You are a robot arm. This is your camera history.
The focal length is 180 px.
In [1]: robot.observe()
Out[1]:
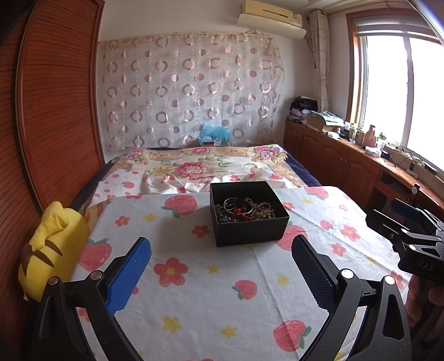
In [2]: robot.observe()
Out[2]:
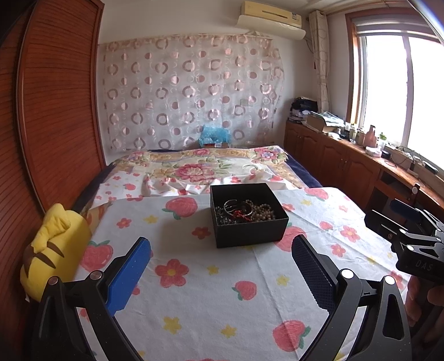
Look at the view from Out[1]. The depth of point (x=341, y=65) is 1.39 meters.
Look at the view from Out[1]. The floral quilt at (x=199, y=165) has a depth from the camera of 1.27 meters.
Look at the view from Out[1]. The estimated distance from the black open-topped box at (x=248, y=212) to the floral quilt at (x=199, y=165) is 0.97 meters.
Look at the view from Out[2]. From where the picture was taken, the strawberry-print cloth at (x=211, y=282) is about 0.23 meters away.
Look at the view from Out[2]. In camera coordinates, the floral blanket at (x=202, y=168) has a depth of 1.25 meters.
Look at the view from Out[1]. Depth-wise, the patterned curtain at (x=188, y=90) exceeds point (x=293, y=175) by 0.68 meters.
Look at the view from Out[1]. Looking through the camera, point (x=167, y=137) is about 2.06 meters away.
